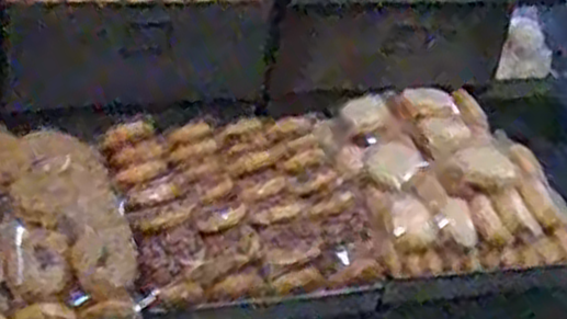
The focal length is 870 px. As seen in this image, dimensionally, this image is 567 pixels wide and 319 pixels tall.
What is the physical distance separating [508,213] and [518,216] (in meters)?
0.02

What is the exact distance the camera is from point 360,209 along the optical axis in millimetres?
1489

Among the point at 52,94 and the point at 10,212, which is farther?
the point at 52,94

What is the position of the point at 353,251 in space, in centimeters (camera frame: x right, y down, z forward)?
(10.8, 14.5, 141.6)

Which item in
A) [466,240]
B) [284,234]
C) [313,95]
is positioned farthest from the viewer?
[313,95]

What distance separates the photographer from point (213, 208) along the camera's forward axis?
1.38m

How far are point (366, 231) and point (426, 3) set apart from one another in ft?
1.93

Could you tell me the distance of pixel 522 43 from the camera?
2.36 meters

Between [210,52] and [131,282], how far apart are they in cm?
52.0

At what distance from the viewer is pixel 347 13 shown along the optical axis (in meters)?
1.75

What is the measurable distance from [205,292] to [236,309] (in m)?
0.06

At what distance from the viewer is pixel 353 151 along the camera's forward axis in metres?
1.61

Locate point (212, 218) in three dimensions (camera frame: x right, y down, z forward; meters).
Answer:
(-0.112, 0.093, 1.363)

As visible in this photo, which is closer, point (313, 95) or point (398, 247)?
point (398, 247)

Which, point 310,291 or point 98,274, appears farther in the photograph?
point 310,291

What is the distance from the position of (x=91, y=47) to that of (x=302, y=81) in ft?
1.36

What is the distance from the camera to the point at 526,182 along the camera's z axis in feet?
5.12

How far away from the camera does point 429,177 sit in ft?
5.05

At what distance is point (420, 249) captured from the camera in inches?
58.62

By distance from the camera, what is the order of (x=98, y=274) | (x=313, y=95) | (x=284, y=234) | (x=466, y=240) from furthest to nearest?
(x=313, y=95) > (x=466, y=240) > (x=284, y=234) > (x=98, y=274)

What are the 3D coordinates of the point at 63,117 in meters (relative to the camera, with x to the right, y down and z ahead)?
(-0.403, -0.075, 1.557)

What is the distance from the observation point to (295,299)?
54.89 inches

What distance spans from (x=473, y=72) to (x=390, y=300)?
65.9 centimetres
